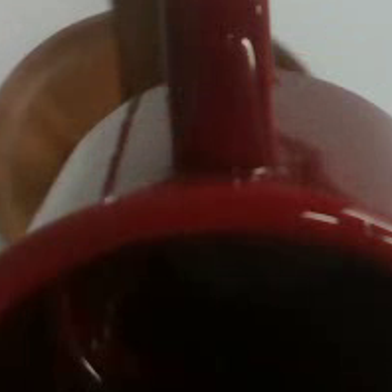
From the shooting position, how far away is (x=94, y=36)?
0.516 meters

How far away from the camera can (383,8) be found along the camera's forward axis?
554 mm

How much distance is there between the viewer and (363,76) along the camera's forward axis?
0.538 meters

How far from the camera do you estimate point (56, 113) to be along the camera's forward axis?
0.510m

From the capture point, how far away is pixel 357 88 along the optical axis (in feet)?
1.757

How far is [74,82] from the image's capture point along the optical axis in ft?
1.685

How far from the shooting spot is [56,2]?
1.818 ft

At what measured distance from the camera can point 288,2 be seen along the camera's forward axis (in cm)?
55.5

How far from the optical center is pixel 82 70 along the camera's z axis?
515 millimetres
